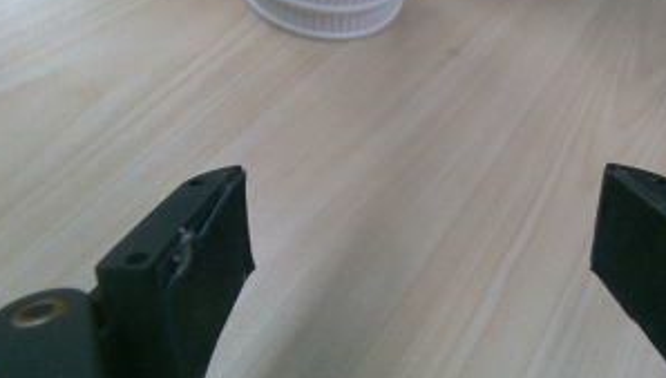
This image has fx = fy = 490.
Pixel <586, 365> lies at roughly 154 mm from the camera.
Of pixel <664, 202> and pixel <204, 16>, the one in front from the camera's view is pixel <664, 202>.
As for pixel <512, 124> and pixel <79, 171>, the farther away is pixel <512, 124>.
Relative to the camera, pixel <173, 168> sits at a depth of 174 mm.
